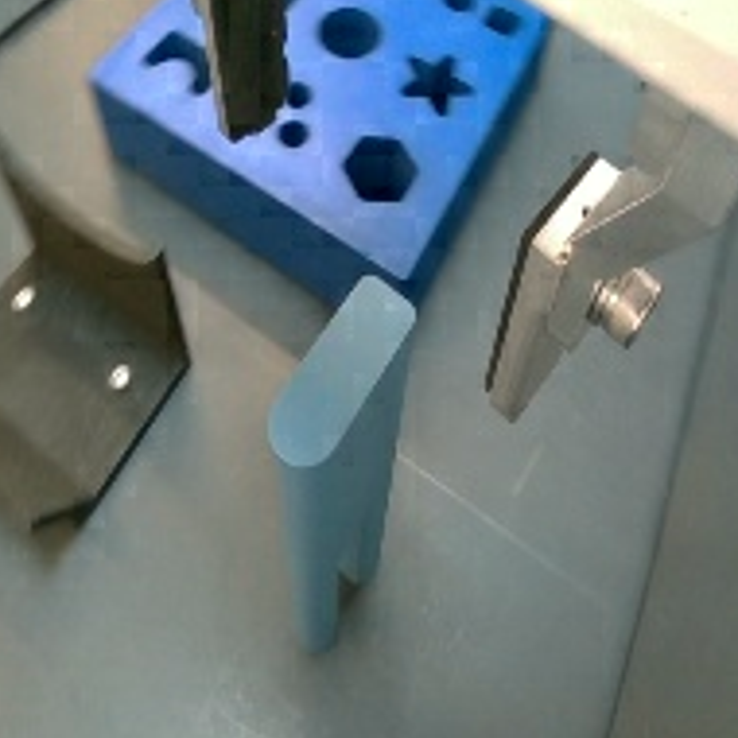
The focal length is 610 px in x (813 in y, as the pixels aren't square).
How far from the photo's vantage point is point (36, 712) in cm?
26.4

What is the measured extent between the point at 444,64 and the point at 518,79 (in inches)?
1.95

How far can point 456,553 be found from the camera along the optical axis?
1.006 ft

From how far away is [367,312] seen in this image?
0.177 m

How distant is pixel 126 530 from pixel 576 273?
0.254 meters

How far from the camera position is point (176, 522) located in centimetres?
30.4

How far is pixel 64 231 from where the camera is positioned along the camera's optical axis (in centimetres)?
31.6

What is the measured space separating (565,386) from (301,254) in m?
0.161

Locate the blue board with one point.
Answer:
[402,203]

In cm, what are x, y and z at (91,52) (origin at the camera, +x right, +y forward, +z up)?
(-21.4, 44.8, 18.3)

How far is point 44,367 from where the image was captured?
1.073 feet

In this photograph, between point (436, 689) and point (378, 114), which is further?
point (378, 114)

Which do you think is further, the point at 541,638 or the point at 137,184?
the point at 137,184

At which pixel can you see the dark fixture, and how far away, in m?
(33, 351), 0.330 m

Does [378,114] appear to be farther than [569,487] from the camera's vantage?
Yes

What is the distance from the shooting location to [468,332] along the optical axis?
1.186 ft

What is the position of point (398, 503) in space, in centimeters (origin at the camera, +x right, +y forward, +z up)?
(1.5, 31.5, -5.2)

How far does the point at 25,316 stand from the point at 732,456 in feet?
1.259

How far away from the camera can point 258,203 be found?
342 mm
